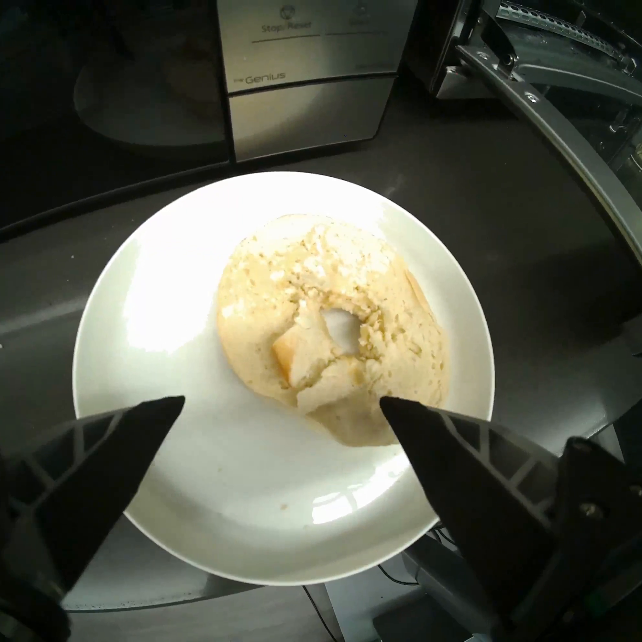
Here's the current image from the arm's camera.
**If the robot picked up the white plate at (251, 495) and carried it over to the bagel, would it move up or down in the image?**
up

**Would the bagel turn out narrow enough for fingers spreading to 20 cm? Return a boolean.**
true

